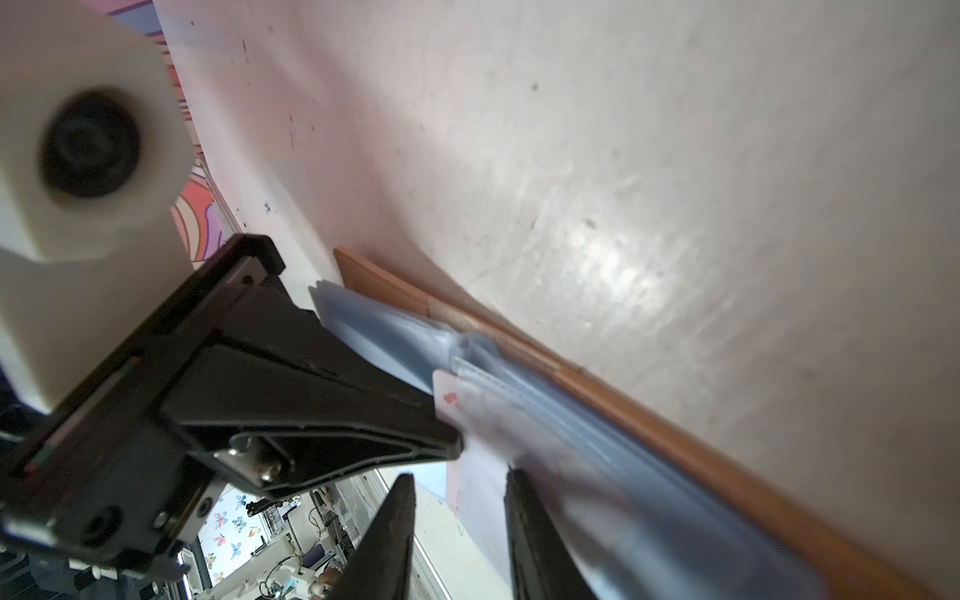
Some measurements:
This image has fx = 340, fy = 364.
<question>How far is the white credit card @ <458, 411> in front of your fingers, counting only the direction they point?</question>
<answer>~15 mm</answer>
